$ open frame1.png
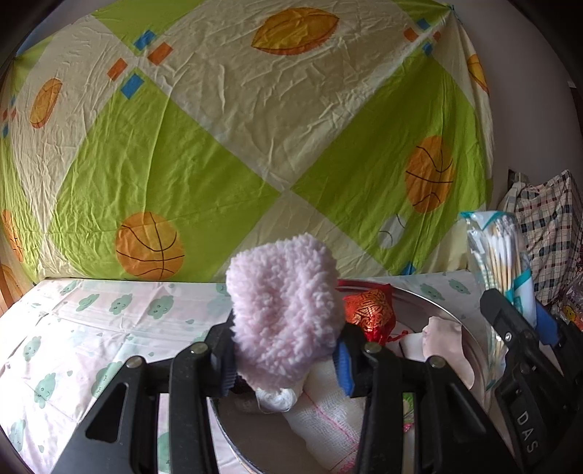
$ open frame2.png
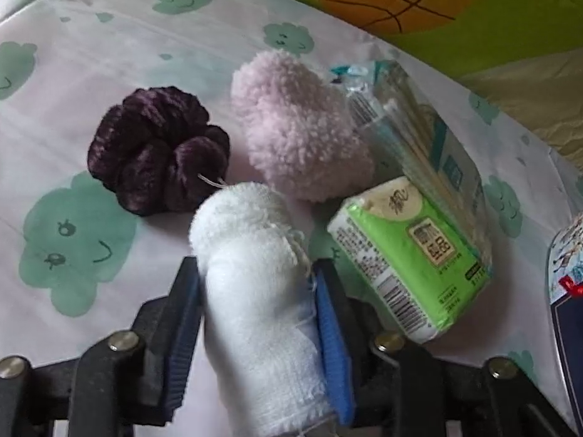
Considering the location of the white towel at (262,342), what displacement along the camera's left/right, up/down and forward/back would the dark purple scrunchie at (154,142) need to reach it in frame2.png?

1.6 inches right, 2.2 inches down and 2.0 inches back

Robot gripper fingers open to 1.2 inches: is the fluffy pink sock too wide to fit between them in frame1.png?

Yes

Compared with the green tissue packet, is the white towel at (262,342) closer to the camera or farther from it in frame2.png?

Closer

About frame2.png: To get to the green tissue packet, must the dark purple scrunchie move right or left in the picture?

Right

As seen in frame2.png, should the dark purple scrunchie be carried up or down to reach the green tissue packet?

Down

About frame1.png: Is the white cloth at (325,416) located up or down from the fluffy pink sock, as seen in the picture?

Down

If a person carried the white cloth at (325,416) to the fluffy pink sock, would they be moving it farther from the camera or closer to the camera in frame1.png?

Closer

